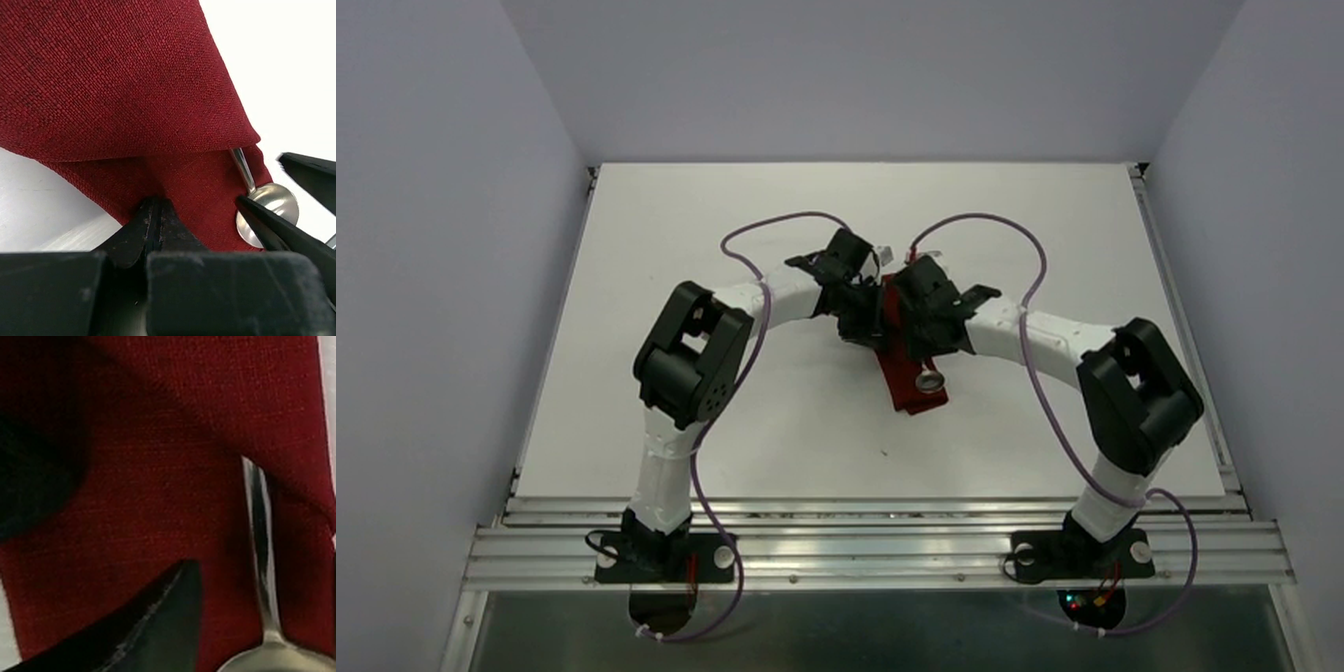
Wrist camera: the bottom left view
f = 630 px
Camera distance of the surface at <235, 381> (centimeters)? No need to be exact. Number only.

14

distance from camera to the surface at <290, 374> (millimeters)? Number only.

142

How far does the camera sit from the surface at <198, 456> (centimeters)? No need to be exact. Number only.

16

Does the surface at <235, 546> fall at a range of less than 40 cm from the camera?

Yes

